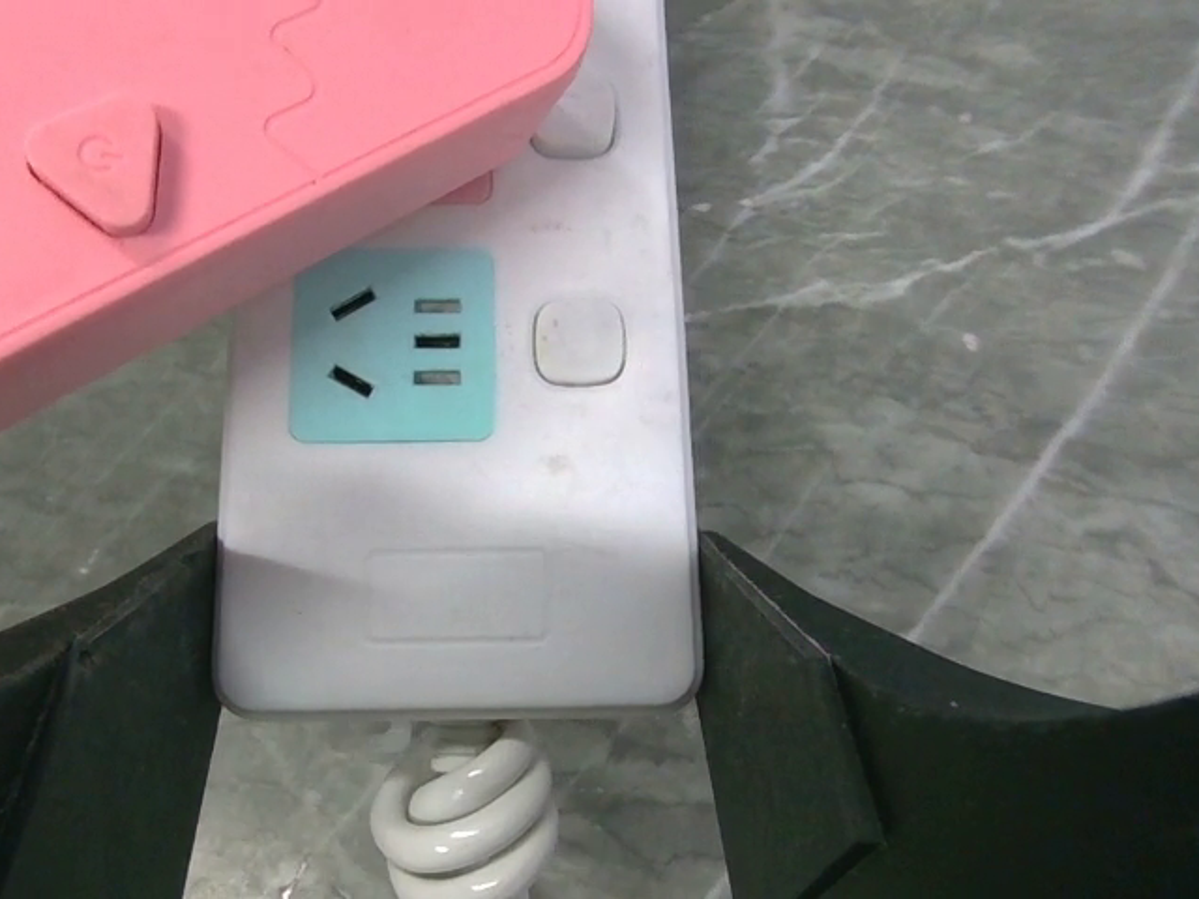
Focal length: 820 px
If you rotated the image a full 360 degrees, which side of the pink power strip at (12, 178) would the socket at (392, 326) be on, right or left?

right

Consider two claims. First: the socket is farther from the lens than the pink power strip at (12, 178). Second: the pink power strip at (12, 178) is farther from the lens than the socket. Which one is correct, the second claim or the first claim?

the first claim

If the lens is focused on the pink power strip at (12, 178), should I tell the photographer to turn the focus farther or nearer to sharpen the socket?

farther

Panning a tight window horizontally from the socket toward the pink power strip at (12, 178): is that a pan to the left or right?

left

To drag a selection box from the center of the white power strip at (458, 581) to the center of the socket in top-origin pixel coordinates, would the y displacement be negative or positive?

negative

